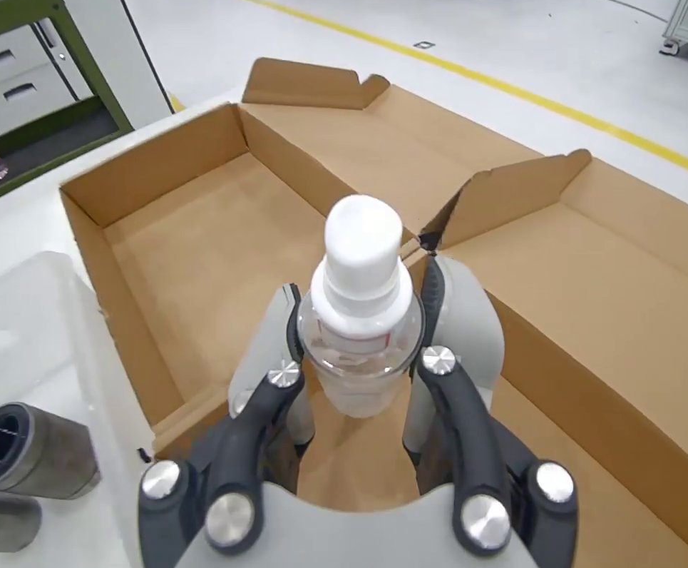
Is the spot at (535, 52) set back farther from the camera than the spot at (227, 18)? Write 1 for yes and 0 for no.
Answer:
0
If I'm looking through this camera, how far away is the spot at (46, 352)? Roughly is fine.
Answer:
30 cm
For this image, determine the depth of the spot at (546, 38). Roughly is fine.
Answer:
217 cm
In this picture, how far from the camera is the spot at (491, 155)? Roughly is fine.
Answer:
42 cm
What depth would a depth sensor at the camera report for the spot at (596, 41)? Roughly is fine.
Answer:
211 cm
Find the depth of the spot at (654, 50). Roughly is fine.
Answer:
198 cm
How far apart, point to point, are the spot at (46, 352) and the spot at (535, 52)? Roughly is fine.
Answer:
273 cm
